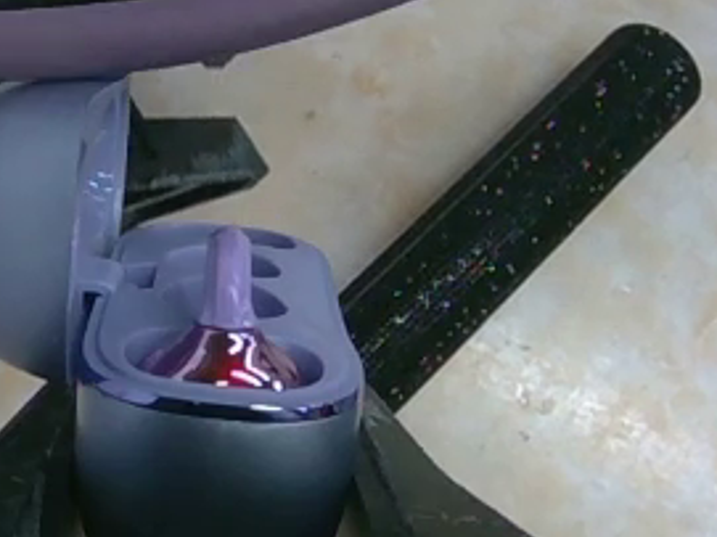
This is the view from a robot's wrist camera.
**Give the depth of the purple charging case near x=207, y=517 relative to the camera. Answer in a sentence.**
The purple charging case near x=207, y=517 has a depth from the camera of 10.0 cm.

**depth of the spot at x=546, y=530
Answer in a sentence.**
The picture puts the spot at x=546, y=530 at a depth of 38.1 cm.

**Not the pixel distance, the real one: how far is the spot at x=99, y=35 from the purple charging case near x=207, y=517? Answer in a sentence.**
The distance separating the spot at x=99, y=35 and the purple charging case near x=207, y=517 is roughly 5.1 cm.

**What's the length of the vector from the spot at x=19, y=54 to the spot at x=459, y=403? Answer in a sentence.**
Measured point to point, the spot at x=19, y=54 and the spot at x=459, y=403 are 29.1 cm apart.

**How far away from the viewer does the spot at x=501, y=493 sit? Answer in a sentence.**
The spot at x=501, y=493 has a depth from the camera of 38.2 cm.

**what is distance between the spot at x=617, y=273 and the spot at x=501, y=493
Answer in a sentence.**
The distance from the spot at x=617, y=273 to the spot at x=501, y=493 is 9.1 cm.

